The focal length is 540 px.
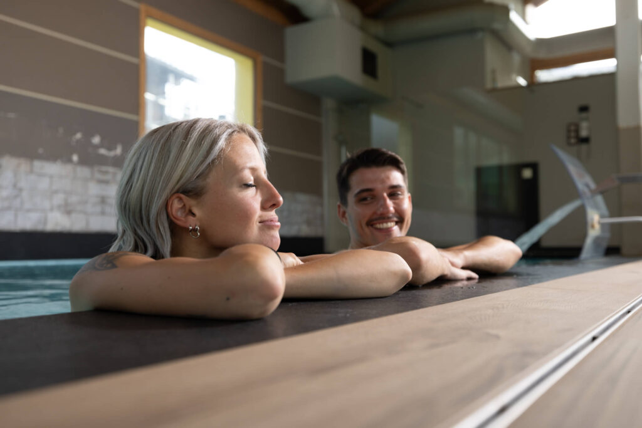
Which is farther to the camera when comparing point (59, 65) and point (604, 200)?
point (604, 200)

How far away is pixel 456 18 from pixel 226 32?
3.70 m

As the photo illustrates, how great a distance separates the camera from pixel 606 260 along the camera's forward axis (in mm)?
4668

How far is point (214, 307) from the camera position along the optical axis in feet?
3.30

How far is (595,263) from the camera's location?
3.94 metres

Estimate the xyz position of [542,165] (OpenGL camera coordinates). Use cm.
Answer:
(348, 76, -845)

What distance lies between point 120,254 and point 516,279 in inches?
60.2

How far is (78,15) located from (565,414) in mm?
6747

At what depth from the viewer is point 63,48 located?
5945mm

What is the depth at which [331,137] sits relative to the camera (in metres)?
9.82

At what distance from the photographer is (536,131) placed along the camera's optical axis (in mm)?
8547

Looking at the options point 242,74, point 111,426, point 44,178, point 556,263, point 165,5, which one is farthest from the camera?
point 242,74

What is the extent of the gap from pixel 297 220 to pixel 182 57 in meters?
3.16

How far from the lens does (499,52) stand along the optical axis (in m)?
9.12

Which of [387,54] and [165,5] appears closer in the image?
[165,5]

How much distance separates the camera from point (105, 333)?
0.92 metres

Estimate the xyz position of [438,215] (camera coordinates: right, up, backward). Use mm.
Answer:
(2025, -22, -9242)

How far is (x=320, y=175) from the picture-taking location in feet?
31.7

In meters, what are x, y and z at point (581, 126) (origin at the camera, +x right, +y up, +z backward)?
(3.96, 1.33, -8.16)

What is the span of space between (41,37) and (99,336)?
5.89 m

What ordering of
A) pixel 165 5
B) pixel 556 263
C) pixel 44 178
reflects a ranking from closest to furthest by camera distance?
1. pixel 556 263
2. pixel 44 178
3. pixel 165 5

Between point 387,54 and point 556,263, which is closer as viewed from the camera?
point 556,263

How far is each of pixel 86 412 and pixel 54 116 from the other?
6154mm
